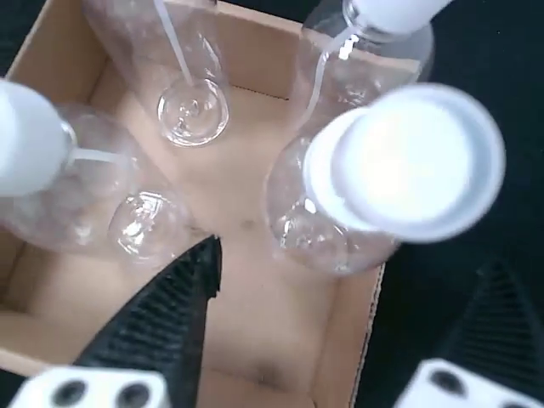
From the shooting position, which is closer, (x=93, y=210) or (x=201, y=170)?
(x=93, y=210)

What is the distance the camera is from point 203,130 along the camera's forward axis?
0.199m

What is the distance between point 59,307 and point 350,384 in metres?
0.133

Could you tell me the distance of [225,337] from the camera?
0.175 meters

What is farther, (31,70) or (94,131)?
(31,70)

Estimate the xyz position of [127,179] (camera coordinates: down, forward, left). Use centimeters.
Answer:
(-0.5, 10.2, 3.7)

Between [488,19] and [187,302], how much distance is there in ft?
0.745

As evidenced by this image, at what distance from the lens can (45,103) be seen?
0.261 feet

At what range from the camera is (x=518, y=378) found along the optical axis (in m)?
0.073

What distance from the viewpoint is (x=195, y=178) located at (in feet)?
0.640

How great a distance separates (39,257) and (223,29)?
136 mm

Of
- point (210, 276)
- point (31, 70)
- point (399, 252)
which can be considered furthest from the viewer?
point (399, 252)

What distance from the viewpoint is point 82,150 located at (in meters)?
0.088

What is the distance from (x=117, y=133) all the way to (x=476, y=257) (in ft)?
0.549

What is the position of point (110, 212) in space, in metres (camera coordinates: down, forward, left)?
(0.004, 0.103, 0.041)

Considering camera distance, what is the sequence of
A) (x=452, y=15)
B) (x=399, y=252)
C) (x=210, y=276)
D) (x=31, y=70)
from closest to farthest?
(x=210, y=276) < (x=31, y=70) < (x=399, y=252) < (x=452, y=15)

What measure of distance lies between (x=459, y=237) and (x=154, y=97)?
0.506ft

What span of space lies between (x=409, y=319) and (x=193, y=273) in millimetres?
115

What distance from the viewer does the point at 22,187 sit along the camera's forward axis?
75 mm

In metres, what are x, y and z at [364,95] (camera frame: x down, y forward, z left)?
(-0.030, 0.111, -0.028)

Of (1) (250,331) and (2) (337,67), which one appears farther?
(1) (250,331)

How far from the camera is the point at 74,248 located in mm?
107

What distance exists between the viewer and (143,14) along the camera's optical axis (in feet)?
0.375
